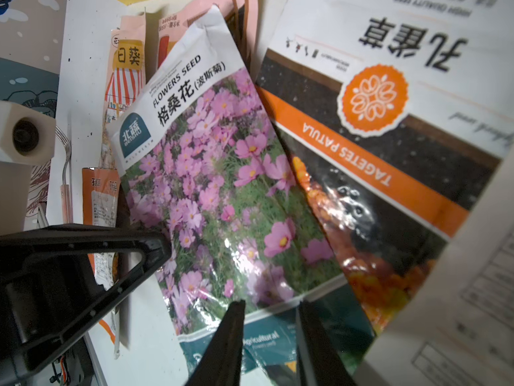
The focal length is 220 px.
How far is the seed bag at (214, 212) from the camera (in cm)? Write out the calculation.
Physical size ≈ 16.8 cm
Opposite edges: (151, 79), (286, 362)
Size in the image = √((286 − 151)² + (362 − 79)²) = 314 px
Distance = focal length × physical size / size in the image = 220 × 16.8 / 314 = 11.8 cm
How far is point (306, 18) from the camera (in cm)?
9.5
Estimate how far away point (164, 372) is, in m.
0.18
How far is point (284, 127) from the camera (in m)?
0.10
